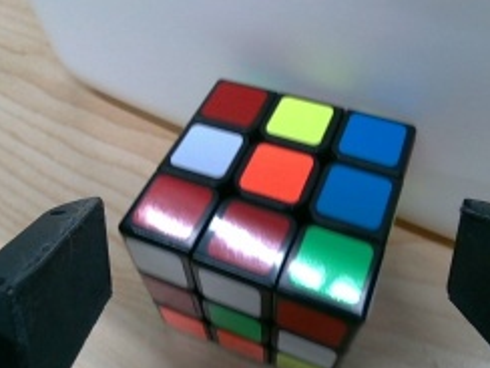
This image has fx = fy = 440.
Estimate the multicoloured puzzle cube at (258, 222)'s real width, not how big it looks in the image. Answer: 0.056m, roughly.
